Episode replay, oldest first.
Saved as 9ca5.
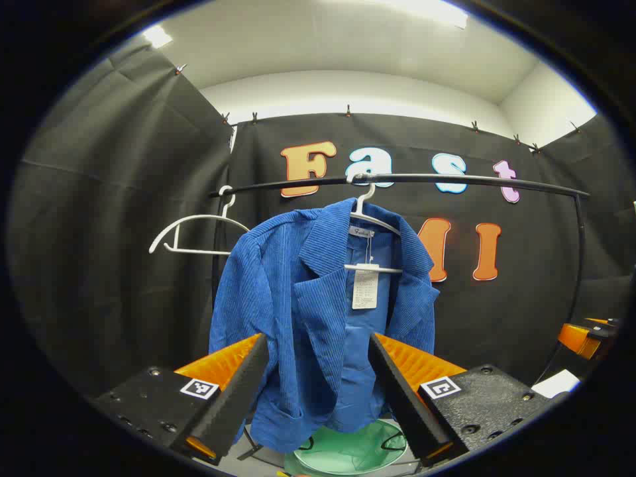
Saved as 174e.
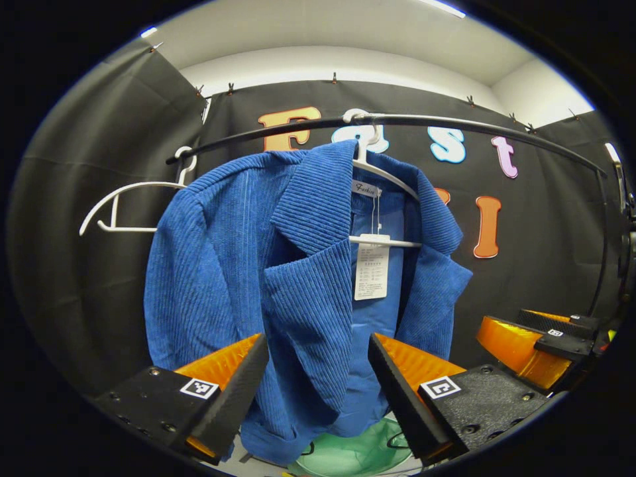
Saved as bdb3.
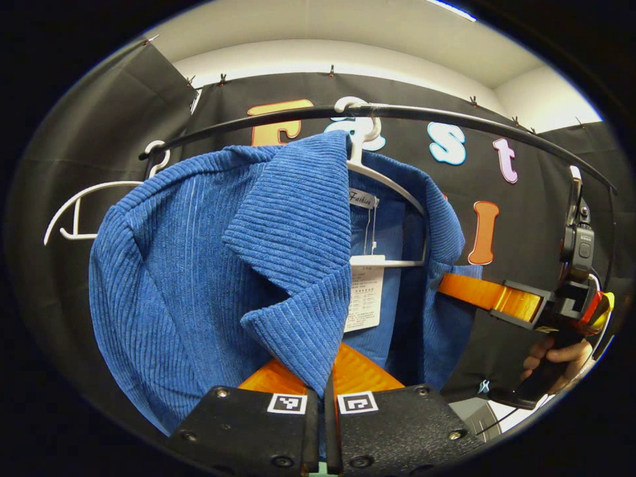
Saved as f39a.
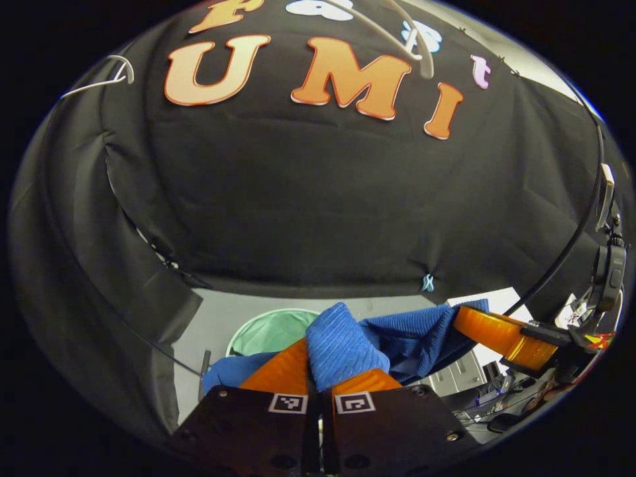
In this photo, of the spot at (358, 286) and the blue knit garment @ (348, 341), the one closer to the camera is the blue knit garment @ (348, 341).
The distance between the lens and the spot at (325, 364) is 9 cm.
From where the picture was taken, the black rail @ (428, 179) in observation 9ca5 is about 31 cm away.
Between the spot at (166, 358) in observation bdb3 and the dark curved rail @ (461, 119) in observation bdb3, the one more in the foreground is the spot at (166, 358) in observation bdb3.
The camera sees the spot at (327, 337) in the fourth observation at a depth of 11 cm.
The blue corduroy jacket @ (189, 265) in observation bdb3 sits 10 cm from the camera.
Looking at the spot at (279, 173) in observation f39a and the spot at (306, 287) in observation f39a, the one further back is the spot at (306, 287) in observation f39a.
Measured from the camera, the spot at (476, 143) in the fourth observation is 61 cm away.
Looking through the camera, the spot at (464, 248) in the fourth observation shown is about 105 cm away.
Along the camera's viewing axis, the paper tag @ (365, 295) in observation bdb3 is 20 cm out.
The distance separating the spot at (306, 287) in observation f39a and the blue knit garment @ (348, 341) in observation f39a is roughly 101 cm.
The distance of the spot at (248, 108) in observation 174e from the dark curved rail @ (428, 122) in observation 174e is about 93 cm.
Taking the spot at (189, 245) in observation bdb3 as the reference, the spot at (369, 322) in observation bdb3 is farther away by 11 cm.
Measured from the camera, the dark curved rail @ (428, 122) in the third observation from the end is 20 cm away.
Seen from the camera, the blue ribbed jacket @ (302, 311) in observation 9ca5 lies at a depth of 27 cm.
